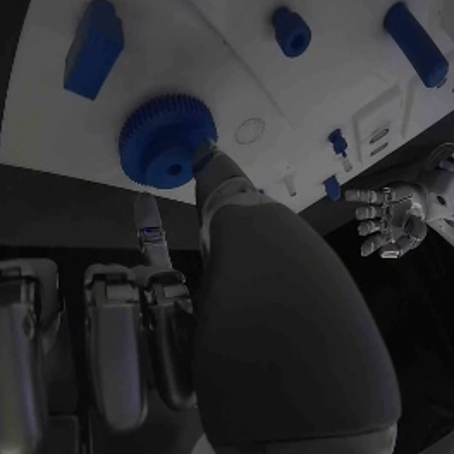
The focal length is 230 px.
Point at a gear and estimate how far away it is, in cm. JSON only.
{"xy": [165, 140], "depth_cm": 11.7}
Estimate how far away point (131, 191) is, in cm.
18.2
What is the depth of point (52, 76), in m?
0.079
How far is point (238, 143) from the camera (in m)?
0.171
